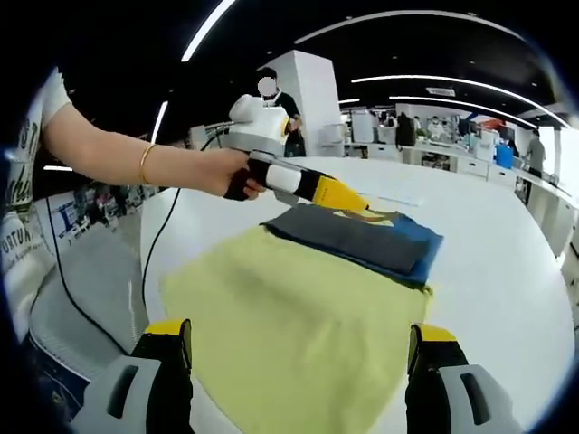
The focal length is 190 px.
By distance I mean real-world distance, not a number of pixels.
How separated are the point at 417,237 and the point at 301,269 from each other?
20.8cm

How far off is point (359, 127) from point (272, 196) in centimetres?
207.6

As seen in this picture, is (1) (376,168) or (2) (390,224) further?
(1) (376,168)

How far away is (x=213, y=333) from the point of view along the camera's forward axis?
0.186 m

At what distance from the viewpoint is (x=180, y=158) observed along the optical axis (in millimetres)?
199

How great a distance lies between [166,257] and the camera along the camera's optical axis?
35.5 centimetres

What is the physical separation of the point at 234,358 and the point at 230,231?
29.9 cm

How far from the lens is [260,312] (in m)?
0.210

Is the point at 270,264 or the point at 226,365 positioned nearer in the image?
the point at 226,365

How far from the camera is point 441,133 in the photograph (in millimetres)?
3398

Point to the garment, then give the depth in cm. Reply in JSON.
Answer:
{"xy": [363, 237], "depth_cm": 31.2}

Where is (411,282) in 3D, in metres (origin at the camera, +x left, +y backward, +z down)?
(-0.147, -0.210, 0.062)

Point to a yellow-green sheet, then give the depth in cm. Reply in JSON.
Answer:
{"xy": [298, 303], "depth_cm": 21.6}

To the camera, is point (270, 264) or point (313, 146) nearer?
point (270, 264)

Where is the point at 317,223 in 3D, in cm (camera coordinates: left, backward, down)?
(-4.2, -37.6, -2.2)

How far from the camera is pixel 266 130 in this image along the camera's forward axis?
193mm

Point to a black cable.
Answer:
(151,249)

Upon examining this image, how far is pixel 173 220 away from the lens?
57.6 centimetres

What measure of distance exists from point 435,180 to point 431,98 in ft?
18.775

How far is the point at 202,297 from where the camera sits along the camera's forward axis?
0.784 feet
